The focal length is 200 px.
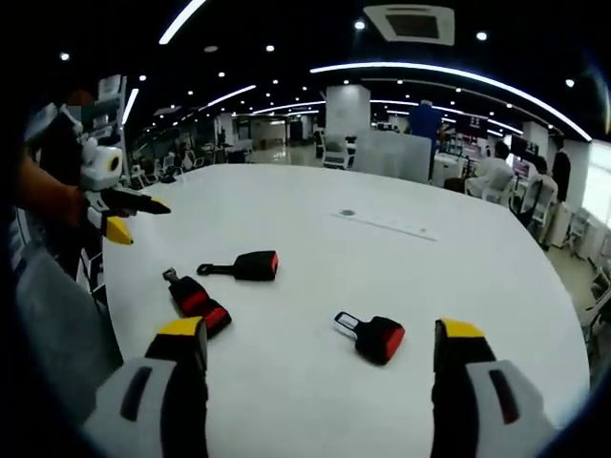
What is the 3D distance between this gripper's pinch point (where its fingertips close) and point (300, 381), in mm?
104

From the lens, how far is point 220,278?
317 mm

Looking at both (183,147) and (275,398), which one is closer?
(275,398)

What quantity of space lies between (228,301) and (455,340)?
284 mm

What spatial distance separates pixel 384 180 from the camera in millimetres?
915

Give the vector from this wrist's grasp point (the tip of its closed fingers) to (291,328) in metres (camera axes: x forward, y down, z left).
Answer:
(0.108, 0.059, 0.030)

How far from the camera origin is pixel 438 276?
0.999 ft

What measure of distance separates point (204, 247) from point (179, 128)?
6800 mm

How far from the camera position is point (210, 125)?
523.5cm

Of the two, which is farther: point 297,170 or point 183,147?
point 183,147

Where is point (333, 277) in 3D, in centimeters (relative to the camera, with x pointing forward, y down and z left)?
(32.1, 7.1, -3.5)

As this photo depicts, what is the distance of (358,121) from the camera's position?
4.87 m

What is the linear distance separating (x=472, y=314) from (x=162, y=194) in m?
1.33

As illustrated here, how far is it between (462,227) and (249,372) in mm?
612

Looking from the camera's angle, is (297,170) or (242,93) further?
(242,93)

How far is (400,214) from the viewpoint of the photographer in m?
0.55

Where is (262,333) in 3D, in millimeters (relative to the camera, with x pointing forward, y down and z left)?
(225, 126, 63)

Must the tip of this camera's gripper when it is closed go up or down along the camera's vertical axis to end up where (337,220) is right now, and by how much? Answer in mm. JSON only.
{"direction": "up", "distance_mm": 94}

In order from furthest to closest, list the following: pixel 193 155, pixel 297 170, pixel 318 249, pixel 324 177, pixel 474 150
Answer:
pixel 193 155 → pixel 474 150 → pixel 297 170 → pixel 324 177 → pixel 318 249

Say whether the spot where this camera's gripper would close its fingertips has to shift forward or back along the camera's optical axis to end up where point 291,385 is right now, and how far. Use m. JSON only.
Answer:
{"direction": "forward", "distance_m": 0.039}

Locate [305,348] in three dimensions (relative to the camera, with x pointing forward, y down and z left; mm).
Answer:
(207, 135, 8)

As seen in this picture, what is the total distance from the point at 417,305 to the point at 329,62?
5131 millimetres

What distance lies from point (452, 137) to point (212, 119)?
6632mm

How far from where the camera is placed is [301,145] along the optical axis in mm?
5798

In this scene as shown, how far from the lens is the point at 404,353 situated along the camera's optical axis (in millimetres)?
189

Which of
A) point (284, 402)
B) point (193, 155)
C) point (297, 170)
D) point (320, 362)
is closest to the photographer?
point (284, 402)

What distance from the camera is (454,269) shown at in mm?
315
